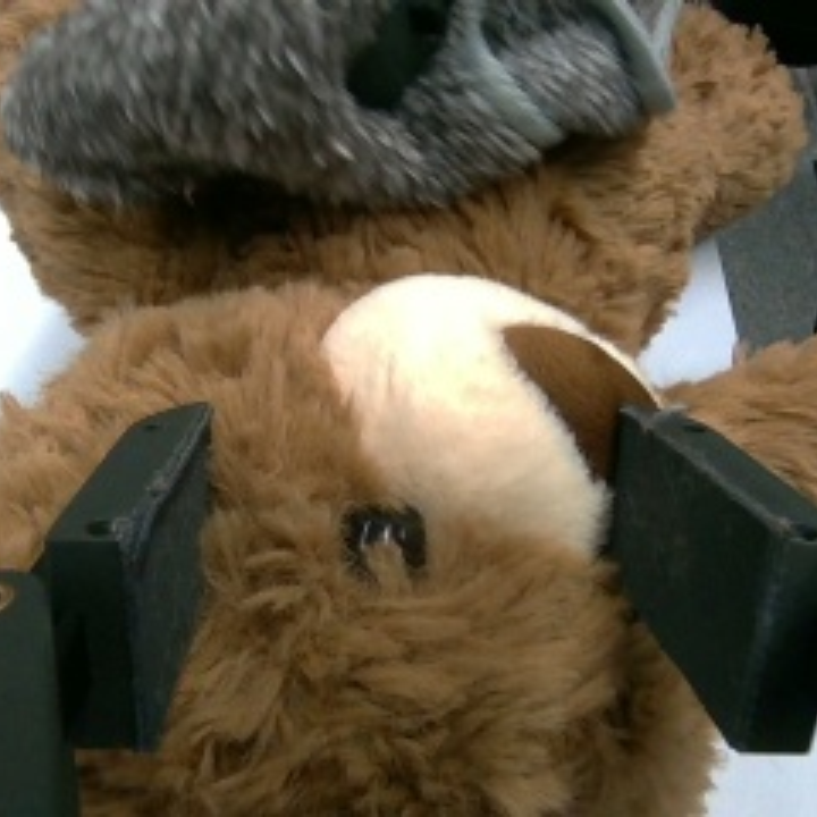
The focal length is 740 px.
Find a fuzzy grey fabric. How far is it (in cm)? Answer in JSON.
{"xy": [175, 93], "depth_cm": 11.1}
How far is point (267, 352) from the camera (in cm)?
11.4
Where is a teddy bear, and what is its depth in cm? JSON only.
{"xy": [403, 335], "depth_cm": 12.2}
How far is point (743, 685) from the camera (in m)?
0.073
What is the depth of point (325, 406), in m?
0.123
